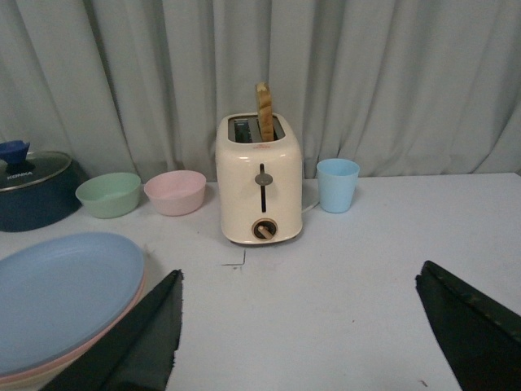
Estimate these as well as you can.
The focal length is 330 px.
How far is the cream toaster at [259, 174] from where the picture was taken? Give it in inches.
17.3 inches

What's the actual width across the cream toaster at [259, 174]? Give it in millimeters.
124 millimeters

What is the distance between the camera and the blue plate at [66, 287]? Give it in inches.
17.9 inches

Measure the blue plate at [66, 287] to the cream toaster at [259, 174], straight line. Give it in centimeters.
31.6 centimeters

